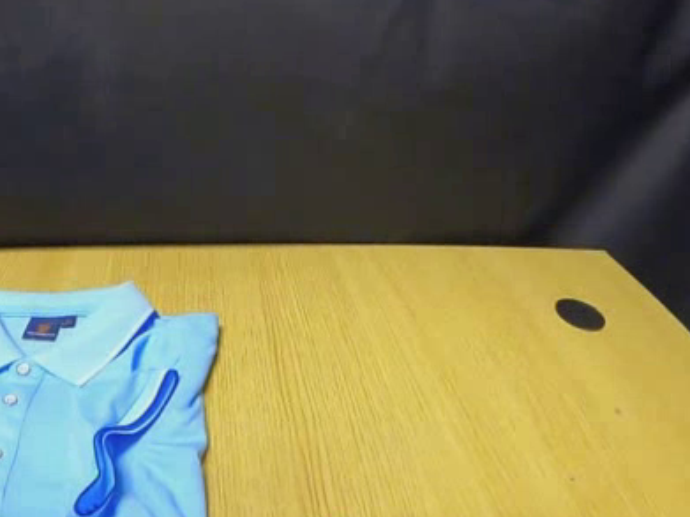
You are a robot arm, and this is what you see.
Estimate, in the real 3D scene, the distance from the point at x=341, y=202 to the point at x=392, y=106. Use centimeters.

About 12.2 cm.

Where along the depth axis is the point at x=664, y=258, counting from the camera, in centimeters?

About 74.9 cm.

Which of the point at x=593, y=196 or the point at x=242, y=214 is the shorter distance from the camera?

The point at x=242, y=214.

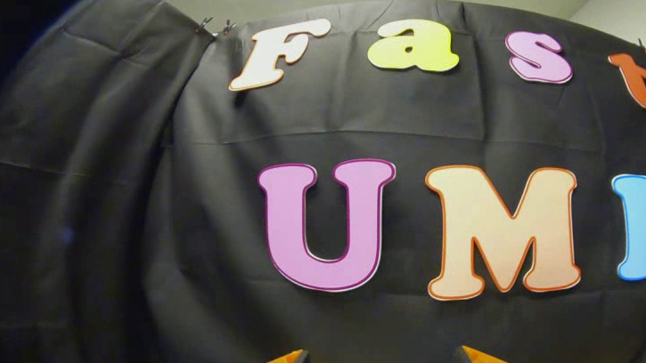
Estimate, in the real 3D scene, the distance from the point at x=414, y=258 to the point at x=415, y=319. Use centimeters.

About 14.5 cm.

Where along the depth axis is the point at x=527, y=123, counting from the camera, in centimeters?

About 48.4 cm.

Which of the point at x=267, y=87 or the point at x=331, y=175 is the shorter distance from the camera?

The point at x=331, y=175.

